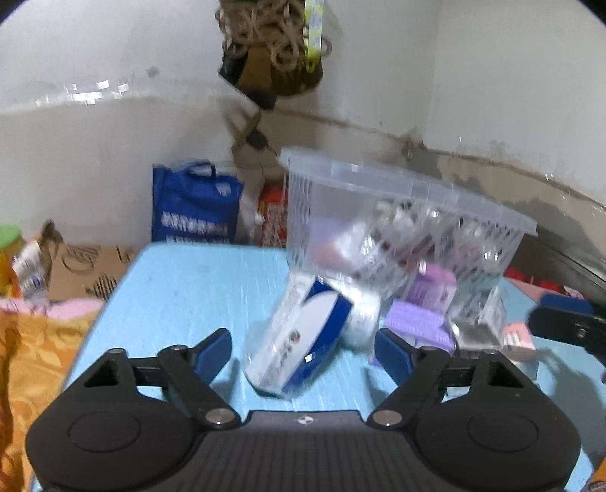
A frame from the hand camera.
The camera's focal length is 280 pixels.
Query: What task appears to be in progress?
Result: The gripper appears to be approaching a small package on the table to pick it up.
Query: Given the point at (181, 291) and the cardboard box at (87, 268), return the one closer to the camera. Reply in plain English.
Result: Pretty sure it's the point at (181, 291).
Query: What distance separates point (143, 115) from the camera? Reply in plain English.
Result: Looks like 622 mm.
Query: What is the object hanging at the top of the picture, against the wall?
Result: A brown and black item with looped cords
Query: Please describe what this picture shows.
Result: A black two-fingered gripper with blue pads faces a light-blue tabletop holding a blue-and-white package, several other small items and a translucent plastic basket, with a blue bag and a stained white wall behind.
